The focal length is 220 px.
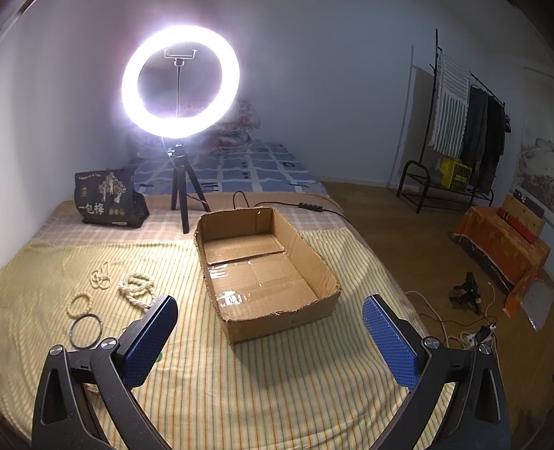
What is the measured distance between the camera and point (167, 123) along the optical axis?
1.312ft

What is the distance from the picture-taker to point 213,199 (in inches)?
24.81

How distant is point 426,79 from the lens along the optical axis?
144.5cm

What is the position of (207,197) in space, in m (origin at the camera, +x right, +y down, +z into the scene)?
(-0.208, -0.084, 0.640)

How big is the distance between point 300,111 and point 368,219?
97.4 centimetres

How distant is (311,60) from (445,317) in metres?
1.86

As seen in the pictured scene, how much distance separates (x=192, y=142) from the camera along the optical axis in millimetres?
1109

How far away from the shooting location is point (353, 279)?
0.39 m

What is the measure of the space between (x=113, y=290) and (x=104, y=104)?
96.0 cm

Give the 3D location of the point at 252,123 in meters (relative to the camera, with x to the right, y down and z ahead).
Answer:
(-0.129, -0.556, 1.111)

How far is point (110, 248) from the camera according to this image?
383 mm

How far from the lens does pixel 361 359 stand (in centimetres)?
24.6

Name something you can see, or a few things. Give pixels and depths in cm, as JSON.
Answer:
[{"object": "open cardboard box", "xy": [285, 324], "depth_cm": 26.4}]

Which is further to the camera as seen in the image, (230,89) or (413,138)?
(413,138)

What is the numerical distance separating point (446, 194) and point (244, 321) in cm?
268.2

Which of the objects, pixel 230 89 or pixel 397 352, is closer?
pixel 397 352

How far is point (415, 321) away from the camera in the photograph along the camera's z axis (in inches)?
11.91
